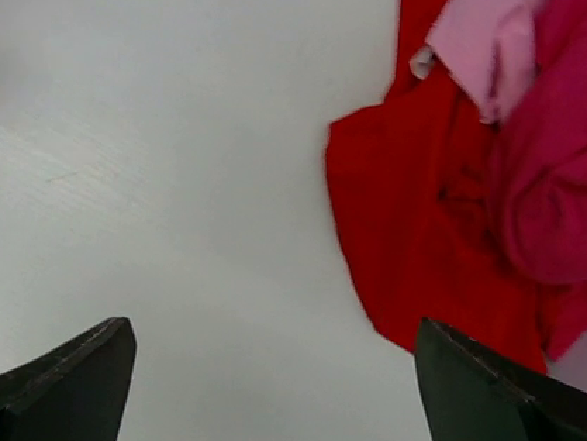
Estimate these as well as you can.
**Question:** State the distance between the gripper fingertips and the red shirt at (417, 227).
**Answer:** Measured at the fingertips, my distance to the red shirt at (417, 227) is 0.286 meters.

